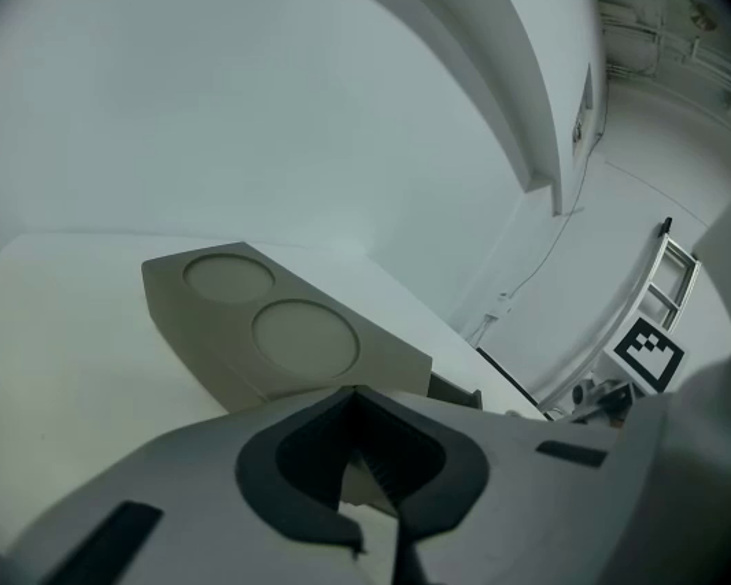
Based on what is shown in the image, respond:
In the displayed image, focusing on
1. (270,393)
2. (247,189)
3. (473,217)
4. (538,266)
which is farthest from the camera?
(538,266)

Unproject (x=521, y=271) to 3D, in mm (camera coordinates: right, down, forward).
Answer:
(1068, -135, 1237)

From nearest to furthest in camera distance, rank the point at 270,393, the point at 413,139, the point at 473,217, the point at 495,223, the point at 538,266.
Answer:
1. the point at 270,393
2. the point at 413,139
3. the point at 473,217
4. the point at 495,223
5. the point at 538,266

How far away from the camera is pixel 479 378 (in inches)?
11.93

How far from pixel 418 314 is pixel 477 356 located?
139mm

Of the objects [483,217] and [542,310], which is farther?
[542,310]

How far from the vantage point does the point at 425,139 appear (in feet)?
1.473

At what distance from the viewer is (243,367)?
0.350ft

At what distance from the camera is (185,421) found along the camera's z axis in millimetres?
110

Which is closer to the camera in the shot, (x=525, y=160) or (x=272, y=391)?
(x=272, y=391)

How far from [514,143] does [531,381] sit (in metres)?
1.717

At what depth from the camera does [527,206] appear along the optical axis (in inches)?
40.25

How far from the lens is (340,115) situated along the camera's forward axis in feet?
1.046

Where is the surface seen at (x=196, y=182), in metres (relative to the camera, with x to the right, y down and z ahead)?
(-0.273, -0.180, 0.252)

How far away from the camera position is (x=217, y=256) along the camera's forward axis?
0.503 feet

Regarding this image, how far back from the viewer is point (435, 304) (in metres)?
1.060

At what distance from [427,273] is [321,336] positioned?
2.456 feet

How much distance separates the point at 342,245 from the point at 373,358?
1.330 ft

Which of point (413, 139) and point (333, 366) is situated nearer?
point (333, 366)

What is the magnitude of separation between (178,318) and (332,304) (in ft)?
0.377

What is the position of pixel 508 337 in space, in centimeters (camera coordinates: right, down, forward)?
(109.5, 34.9, 141.6)

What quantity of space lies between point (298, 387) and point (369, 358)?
5.2 cm

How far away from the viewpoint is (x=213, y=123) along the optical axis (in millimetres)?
217
